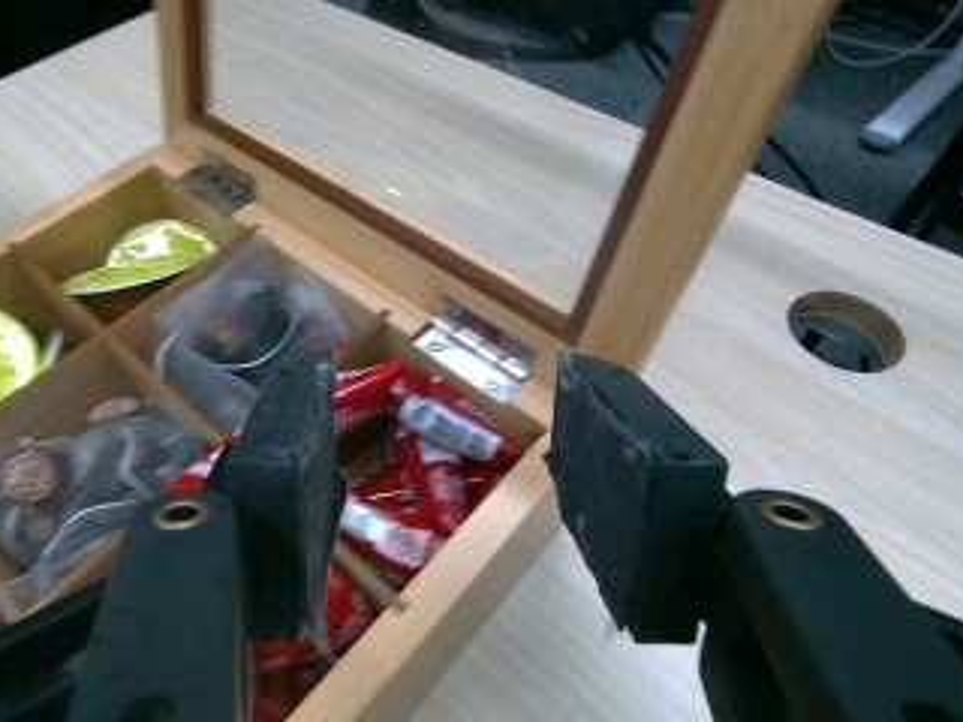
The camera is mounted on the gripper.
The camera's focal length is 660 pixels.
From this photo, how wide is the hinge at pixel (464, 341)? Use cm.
For the hinge at pixel (464, 341), the width is 2.0 cm.
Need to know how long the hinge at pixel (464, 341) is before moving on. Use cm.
The real-world length of the hinge at pixel (464, 341) comes to approximately 3.7 cm.
